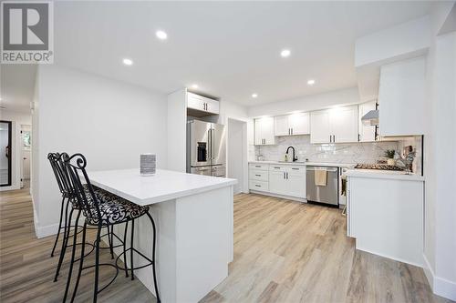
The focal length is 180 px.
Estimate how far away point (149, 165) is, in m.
2.08
